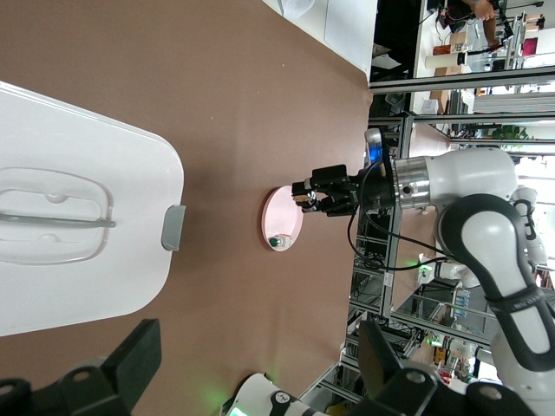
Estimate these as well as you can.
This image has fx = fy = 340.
Please report the distance between the lens and the spot at 163,258. -> Roughly 45.9 cm.
How far from the camera would you say the spot at 174,282 is? -> Roughly 67.5 cm.
Taking depth into account, what's the distance between the spot at 174,282 and the spot at 227,14? -> Roughly 56.1 cm.
What distance separates the spot at 227,14 from the camera? -> Roughly 68.9 cm.
When you look at this picture and think about how far things are from the camera, which would you say is nearer, the spot at 144,171 or the spot at 376,332? -> The spot at 376,332.
So which is further, the spot at 181,356 or the spot at 31,324? -> The spot at 181,356.
Not the pixel distance, the real one: how far is the spot at 376,332 from the spot at 181,356? -> Roughly 68.4 cm.
What is the true 3D distance from the spot at 144,171 to the spot at 31,324? -> Roughly 20.3 cm.
